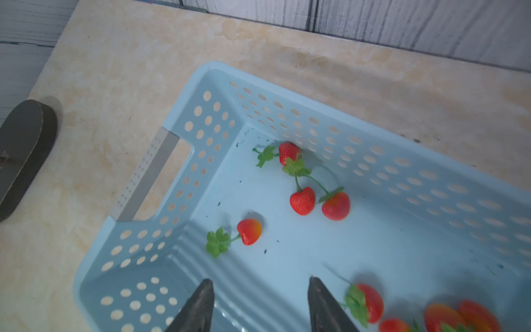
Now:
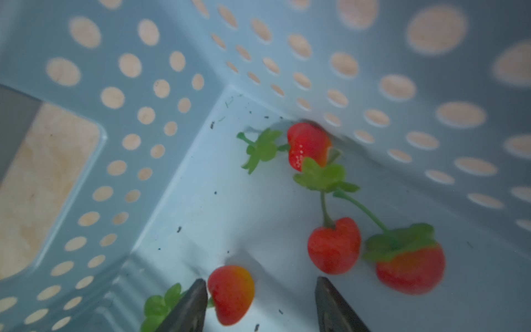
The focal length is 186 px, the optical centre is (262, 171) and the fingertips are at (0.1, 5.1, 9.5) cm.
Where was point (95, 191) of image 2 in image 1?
[184, 179]
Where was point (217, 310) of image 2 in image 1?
[242, 238]
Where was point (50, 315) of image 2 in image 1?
[152, 249]
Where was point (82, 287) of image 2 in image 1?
[167, 236]
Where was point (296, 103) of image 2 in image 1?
[282, 134]
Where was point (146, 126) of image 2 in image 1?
[208, 146]
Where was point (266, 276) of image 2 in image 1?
[267, 224]
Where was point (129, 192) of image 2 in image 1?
[196, 181]
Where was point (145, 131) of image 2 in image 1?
[207, 148]
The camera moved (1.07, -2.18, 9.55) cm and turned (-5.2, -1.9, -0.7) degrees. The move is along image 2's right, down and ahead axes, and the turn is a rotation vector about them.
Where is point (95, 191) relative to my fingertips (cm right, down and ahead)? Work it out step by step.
Same point in image 1: (184, 179)
Lens distortion: small
Corrected for the turn = (184, 179) rotated by (5.2, 1.9, 0.7) degrees = (191, 161)
Parallax in x = 191 - 95 = 96 px
Pixels from centre = 191 - 262 = -71 px
Depth = (focal length · move right - pixels from centre · move ahead) / parallax = (186 · 1.07 - (-71) · 9.55) / 96 = (199.02 - (-678.05)) / 96 = 877.07 / 96 = 9.1 cm
Right of the camera = (x - centre x) · depth / focal length = (95 - 262) · 9.1 / 186 = -8.2 cm
Down from the camera = (y - centre y) · depth / focal length = (191 - 171) · 9.1 / 186 = 1.0 cm
Offset = (right, down, depth) - fingertips = (-8.2, 1.0, 9.1) - (0.1, 5.1, 9.5) = (-8.3, -4.1, -0.4) cm
Between the fingers? no
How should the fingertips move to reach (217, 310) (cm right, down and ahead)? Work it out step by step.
Same point in image 1: (242, 238)
Lens distortion: small
Corrected for the turn = (242, 238) rotated by (5.2, 1.9, 0.7) degrees = (248, 219)
Parallax in y = 219 - 310 = -91 px
Pixels from centre = 219 - 171 = 48 px
Depth = (focal length · move down - pixels from centre · move ahead) / parallax = (186 · (-2.18) - 48 · 9.55) / (-91) = (-405.48 - 458.4) / (-91) = -863.88 / (-91) = 9.5 cm
Right of the camera ≈ -2.3 cm
Down from the camera ≈ 6.6 cm
Offset = (right, down, depth) - fingertips = (-2.3, 6.6, 9.5) - (0.1, 5.1, 9.5) = (-2.4, 1.5, 0.0) cm
Between the fingers? maybe
